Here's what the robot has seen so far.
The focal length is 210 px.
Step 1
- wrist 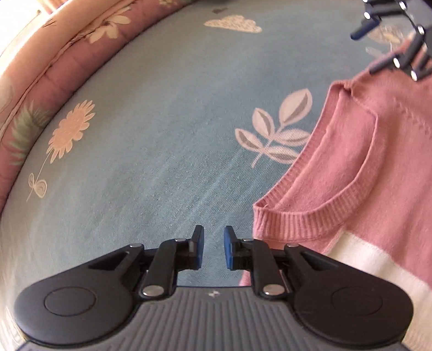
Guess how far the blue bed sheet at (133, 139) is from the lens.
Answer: Approx. 26.2 cm.
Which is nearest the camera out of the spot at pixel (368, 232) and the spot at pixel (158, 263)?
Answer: The spot at pixel (158, 263).
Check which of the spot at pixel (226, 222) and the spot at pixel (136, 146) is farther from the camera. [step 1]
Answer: The spot at pixel (136, 146).
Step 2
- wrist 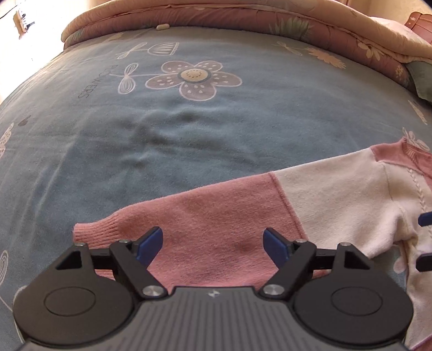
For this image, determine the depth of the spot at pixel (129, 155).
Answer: Approx. 23.5 cm.
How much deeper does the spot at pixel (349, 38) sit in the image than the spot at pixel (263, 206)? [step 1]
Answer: Approx. 7.3 cm.
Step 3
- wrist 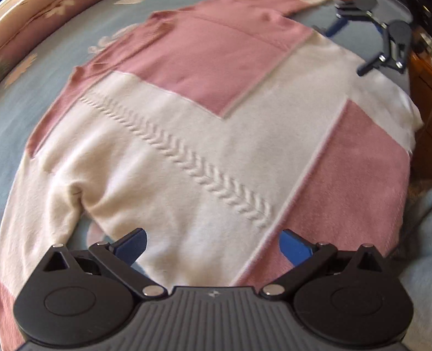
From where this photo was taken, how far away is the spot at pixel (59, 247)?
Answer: Approx. 7.5 cm.
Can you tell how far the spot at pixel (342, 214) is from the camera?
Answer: Approx. 16.3 cm.
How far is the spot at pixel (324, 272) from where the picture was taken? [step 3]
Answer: Approx. 7.6 cm.
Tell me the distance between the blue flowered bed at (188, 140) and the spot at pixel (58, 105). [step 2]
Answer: Approx. 30.7 cm.
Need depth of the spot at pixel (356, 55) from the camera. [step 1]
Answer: Approx. 23.4 cm.
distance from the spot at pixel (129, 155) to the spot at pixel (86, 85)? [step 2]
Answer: Approx. 26.5 cm.
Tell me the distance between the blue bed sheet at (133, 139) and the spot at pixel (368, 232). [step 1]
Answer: Approx. 29.6 cm.
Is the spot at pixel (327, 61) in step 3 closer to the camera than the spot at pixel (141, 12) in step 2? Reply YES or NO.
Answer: YES.
